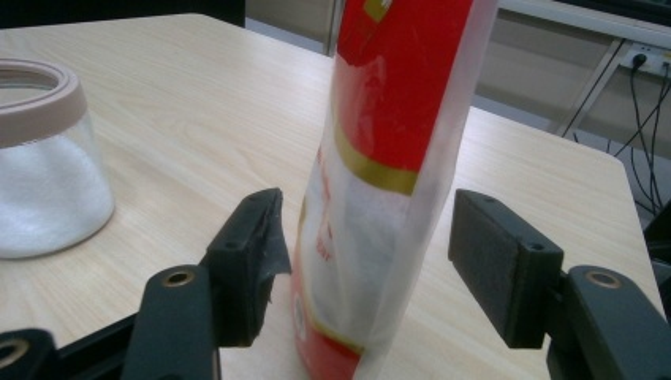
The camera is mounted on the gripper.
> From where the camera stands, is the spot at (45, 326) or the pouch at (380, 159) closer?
pouch at (380, 159)
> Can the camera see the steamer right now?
no
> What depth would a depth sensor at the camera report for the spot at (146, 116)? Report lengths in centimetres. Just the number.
36.1
